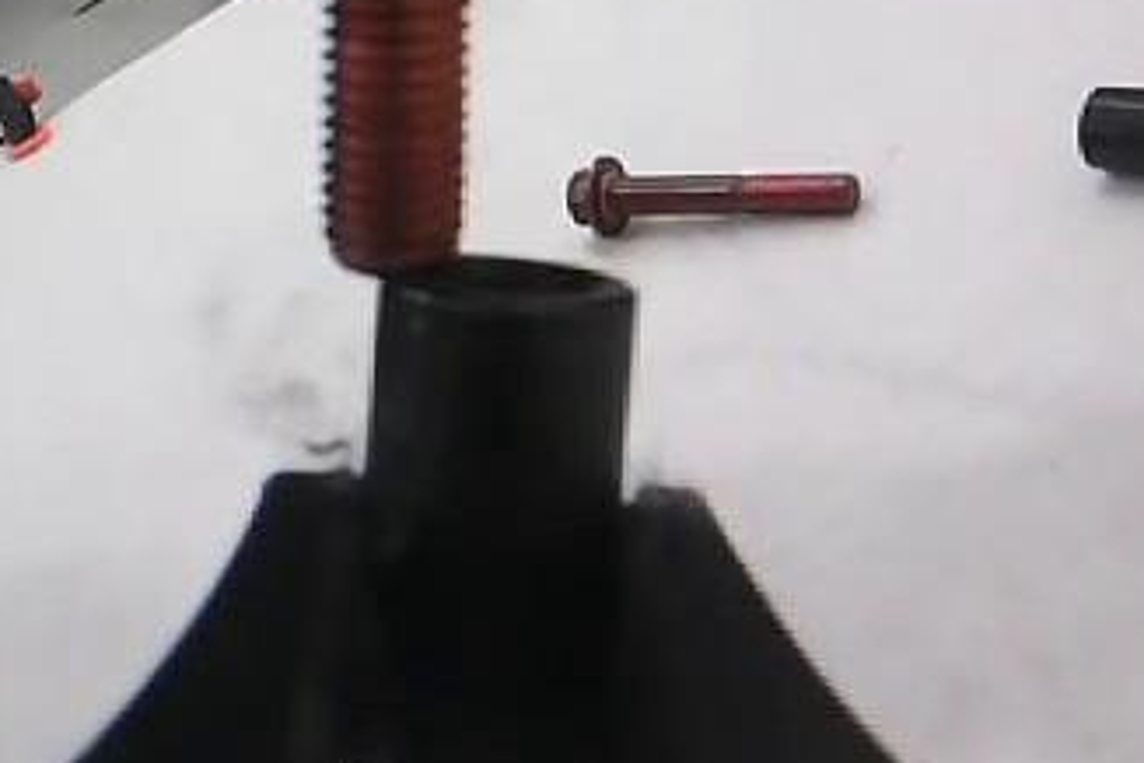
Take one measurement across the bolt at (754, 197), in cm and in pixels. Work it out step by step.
Real size: about 7.1 cm
Endpoints: (568, 197), (862, 197)
Size in the image = 862 - 568 = 294 px
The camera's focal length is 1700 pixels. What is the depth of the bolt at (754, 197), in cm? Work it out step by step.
Depth = focal length * real size / size in the image = 1700 * 7.1 / 294 = 41.1 cm
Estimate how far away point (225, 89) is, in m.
0.591
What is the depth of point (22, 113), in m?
0.642
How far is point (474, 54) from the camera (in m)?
0.523
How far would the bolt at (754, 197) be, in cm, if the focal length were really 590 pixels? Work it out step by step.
Depth = focal length * real size / size in the image = 590 * 7.1 / 294 = 14.2 cm
